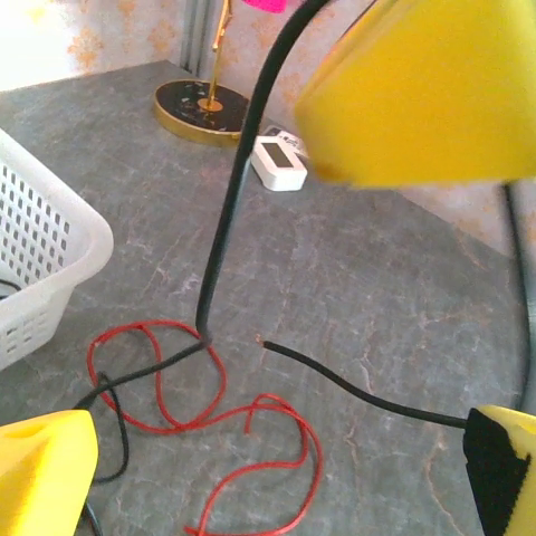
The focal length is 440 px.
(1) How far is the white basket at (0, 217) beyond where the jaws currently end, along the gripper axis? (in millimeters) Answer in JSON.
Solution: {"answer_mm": 241}
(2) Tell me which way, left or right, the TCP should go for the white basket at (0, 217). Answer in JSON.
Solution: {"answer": "left"}
